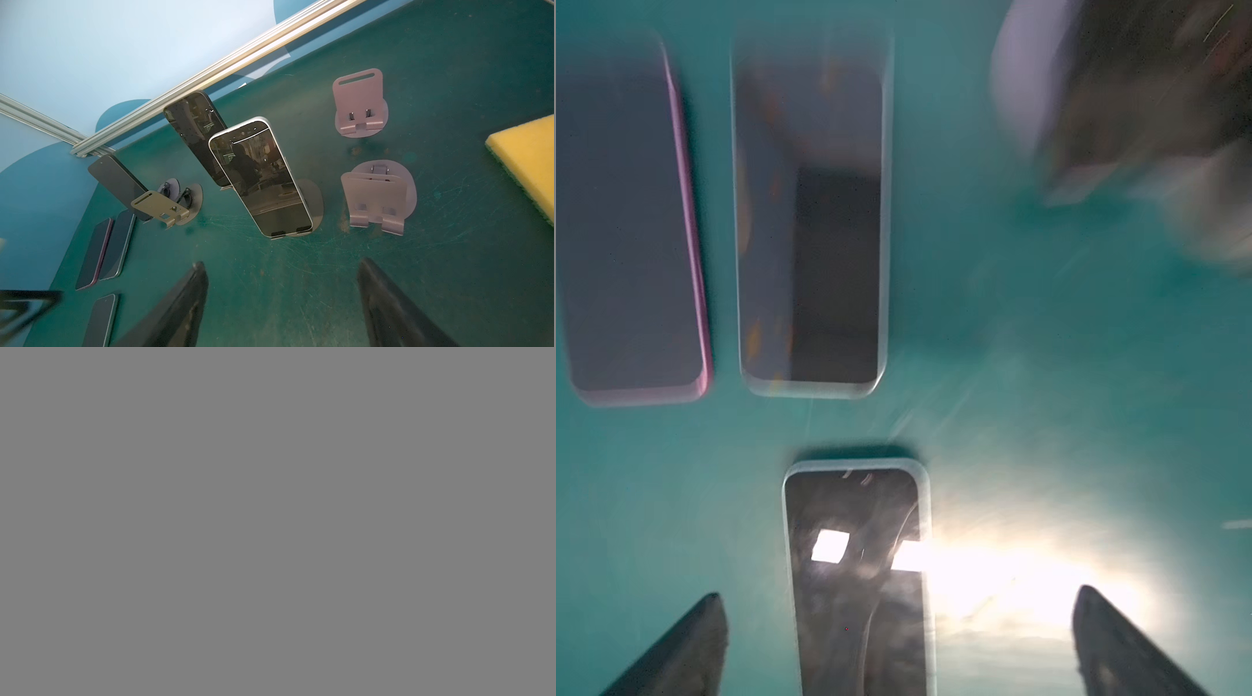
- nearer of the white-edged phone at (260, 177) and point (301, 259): the white-edged phone at (260, 177)
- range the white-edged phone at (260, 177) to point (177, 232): 28.8 centimeters
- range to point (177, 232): 39.8 centimeters
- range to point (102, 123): 64.0 centimeters
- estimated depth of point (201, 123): 27.0 centimeters
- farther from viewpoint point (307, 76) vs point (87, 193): point (87, 193)
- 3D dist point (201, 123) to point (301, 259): 22.5 centimeters
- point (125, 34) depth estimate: 44.1 centimeters
